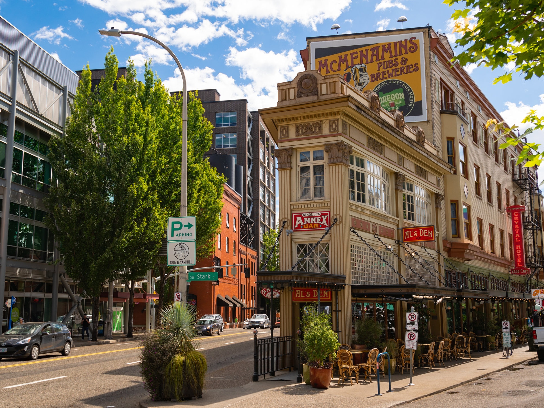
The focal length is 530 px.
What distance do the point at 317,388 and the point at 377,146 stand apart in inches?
454

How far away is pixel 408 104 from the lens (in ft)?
100

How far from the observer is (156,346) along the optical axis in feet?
40.4

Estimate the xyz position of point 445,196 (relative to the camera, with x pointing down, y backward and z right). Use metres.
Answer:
(-0.42, -31.31, 10.17)

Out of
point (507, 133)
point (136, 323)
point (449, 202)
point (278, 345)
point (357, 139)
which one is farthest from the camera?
point (136, 323)

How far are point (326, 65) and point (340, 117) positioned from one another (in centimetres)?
1155

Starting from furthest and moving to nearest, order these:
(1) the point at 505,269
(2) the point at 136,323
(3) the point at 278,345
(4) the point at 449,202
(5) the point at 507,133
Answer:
(2) the point at 136,323
(1) the point at 505,269
(4) the point at 449,202
(3) the point at 278,345
(5) the point at 507,133

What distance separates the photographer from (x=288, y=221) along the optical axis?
2012cm

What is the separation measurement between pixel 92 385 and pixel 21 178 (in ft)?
78.4

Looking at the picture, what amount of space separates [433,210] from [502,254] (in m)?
15.2

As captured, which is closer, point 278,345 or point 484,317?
point 278,345

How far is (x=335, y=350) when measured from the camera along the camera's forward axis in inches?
591

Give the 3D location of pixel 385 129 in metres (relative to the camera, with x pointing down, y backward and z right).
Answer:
(-3.12, -22.44, 4.77)

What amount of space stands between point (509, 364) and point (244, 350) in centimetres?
1256

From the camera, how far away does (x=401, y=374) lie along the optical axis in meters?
18.2

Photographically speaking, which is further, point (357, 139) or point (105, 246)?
point (105, 246)

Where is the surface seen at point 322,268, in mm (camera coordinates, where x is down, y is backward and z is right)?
(2367, -19568, 1836)

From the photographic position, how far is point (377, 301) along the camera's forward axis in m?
21.7

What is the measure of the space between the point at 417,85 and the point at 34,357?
23.7m

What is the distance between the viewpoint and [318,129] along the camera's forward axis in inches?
799

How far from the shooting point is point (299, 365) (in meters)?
15.9

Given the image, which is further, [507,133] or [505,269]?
[505,269]

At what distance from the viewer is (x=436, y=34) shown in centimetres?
3093
